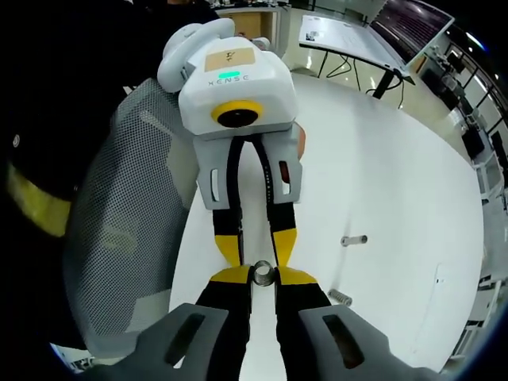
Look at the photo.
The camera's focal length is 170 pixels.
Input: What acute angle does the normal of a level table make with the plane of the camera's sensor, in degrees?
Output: 71
